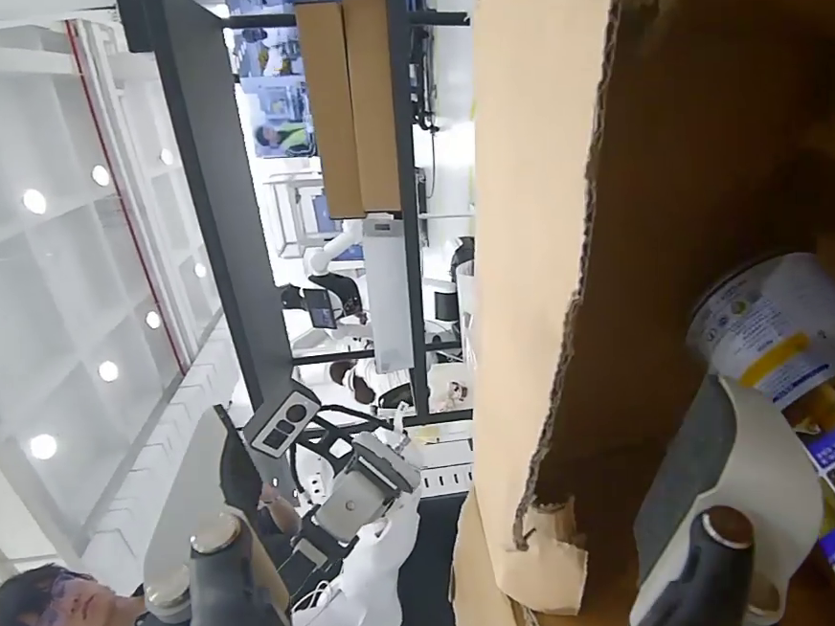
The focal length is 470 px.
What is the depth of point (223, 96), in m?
0.790
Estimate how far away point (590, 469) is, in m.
0.268
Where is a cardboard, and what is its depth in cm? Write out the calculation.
Position in the image: (321, 23)
Opposite edges: (317, 2), (344, 218)
Apparent size = sqrt((344 - 317)**2 + (218 - 2)**2) = 218 px
Actual size ~ 31.2 cm
Distance = focal length * actual size / apparent size = 470 * 31.2 / 218 = 67.3 cm
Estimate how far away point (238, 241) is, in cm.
80.4
